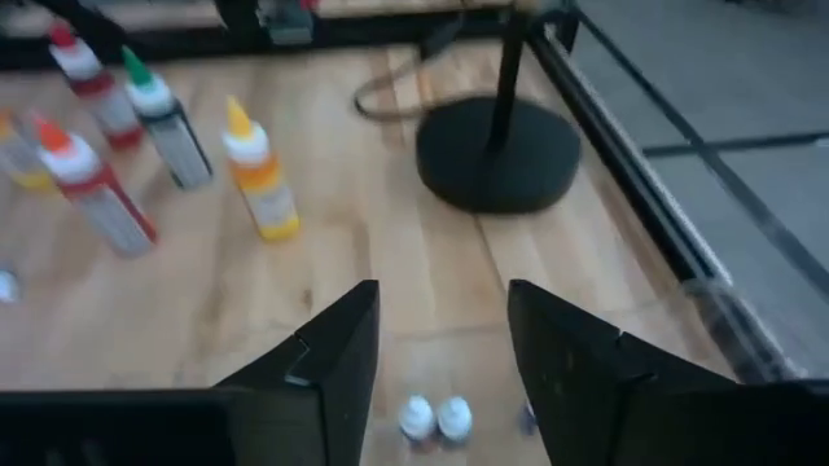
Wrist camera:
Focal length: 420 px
Input: In a per-half count of items, which half's total, left or right, does the yellow bottle at (254, 163) not add to?
[A] left [B] right
Output: B
Input: To list the red bottle at (96, 89) after the yellow bottle at (254, 163) when naming things across the image from one edge to the other, which edge, right or left, do you begin at?
[A] right [B] left
Output: A
Input: To make the red bottle at (96, 89) bump the white cap at (416, 412) by a sideways shove, should the shove go leftward or rightward, as the camera sees it?
[A] leftward [B] rightward
Output: B
